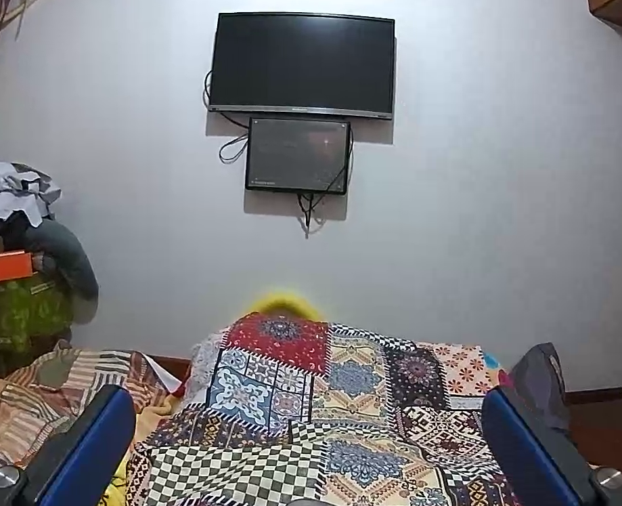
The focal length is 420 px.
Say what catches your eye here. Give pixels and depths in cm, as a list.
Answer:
- patchwork-patterned bedspread [362, 465]: 52.4 cm

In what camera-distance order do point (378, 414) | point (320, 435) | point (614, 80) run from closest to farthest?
point (320, 435) → point (378, 414) → point (614, 80)

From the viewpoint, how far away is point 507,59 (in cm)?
158.2

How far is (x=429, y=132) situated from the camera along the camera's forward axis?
5.375 feet

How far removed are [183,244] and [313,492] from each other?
1.405 m

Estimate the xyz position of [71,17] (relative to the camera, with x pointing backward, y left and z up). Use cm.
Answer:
(-158.3, 119.0, 119.4)

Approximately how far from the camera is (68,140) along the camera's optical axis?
1659mm

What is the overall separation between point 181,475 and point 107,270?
4.766 ft

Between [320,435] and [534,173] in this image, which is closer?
[320,435]

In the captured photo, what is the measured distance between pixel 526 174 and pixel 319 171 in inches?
36.35

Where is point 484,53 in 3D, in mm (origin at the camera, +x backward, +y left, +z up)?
(-1583, -765, 889)

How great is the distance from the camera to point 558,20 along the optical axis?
1.541 metres

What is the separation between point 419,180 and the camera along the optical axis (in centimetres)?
166.7

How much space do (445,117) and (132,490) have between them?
1.675 m

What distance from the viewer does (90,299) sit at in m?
1.751

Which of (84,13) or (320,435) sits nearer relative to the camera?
(320,435)

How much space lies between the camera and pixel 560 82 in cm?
158.6

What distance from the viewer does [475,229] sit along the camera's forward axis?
1689 millimetres
